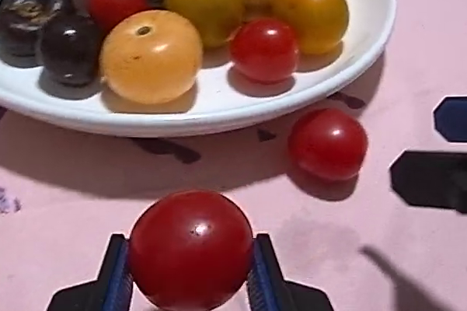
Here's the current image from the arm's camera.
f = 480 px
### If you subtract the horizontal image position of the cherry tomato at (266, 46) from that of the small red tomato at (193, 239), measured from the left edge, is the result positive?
no

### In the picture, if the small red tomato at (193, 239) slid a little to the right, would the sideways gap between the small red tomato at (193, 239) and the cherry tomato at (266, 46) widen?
no

